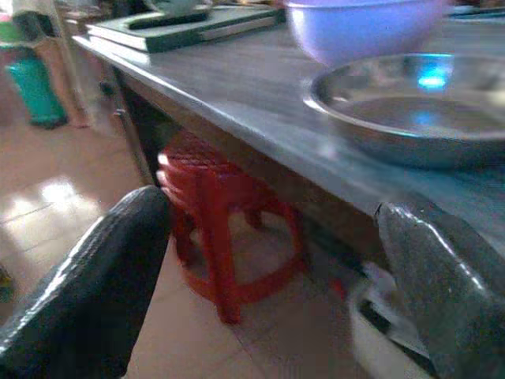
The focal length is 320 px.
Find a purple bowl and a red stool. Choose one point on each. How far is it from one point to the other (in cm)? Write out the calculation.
Purple bowl: pixel (355, 27), depth ≈ 24.4 cm
Red stool: pixel (226, 229), depth ≈ 68.9 cm
Offset across the image ≈ 25.6 cm
Depth offset = 68.9 - 24.4 = 44.5 cm
Distance = √(offset across the image² + depth offset²) = √(25.6² + 44.5²) = 51.3 cm
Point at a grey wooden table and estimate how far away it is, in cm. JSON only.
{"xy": [260, 111], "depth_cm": 24.7}
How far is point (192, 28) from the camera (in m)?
0.521
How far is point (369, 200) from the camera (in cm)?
15.5
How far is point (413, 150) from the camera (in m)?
0.149
